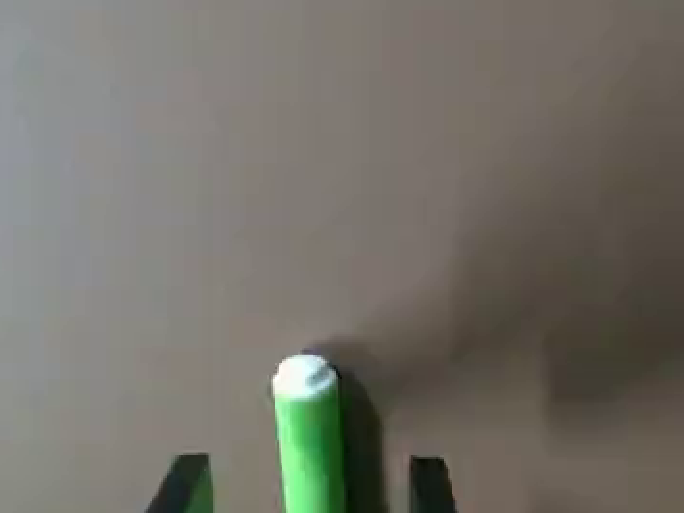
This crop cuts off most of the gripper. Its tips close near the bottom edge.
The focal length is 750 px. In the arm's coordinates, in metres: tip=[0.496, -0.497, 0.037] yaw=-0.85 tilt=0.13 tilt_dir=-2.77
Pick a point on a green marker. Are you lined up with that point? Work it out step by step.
Green marker: pixel (310, 494)
Spot straight below the gripper: (320, 447)
Offset right in the image ≈ -0.002 m
Offset up in the image ≈ -0.013 m
Image right, in the arm's axes = (cos(yaw), sin(yaw)) = (cos(-0.85), sin(-0.85)) = (0.660, -0.751)
Image up, in the arm's axes = (-sin(yaw), cos(yaw)) = (0.751, 0.660)
Move = offset right * image right + offset up * image up = -0.002 * (0.660, -0.751) + (-0.013) * (0.751, 0.660) = (-0.011, -0.007) m
New position = tip + move = (0.496, -0.497) + (-0.011, -0.007) = (0.485, -0.504) m
Length of the move = sqrt((-0.011)^2 + (-0.007)^2) = 0.013 m
Lined up (within 0.02 m)? 0.013 < 0.02, so yes
